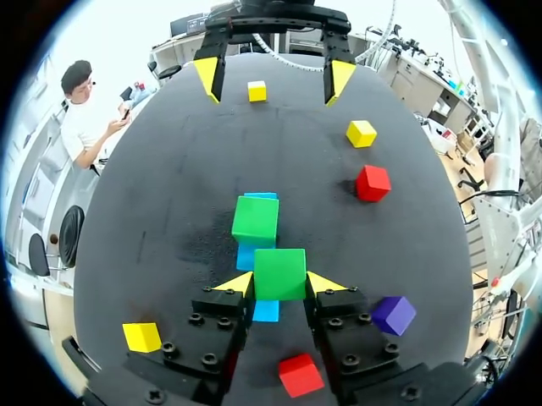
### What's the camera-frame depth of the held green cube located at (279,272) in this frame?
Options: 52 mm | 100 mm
100 mm

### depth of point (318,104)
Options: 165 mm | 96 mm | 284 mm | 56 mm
284 mm

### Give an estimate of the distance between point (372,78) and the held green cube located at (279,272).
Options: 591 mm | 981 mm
591 mm

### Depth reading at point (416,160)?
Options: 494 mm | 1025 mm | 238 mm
238 mm

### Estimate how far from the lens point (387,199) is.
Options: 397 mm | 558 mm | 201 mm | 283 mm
201 mm

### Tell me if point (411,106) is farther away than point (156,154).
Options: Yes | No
Yes

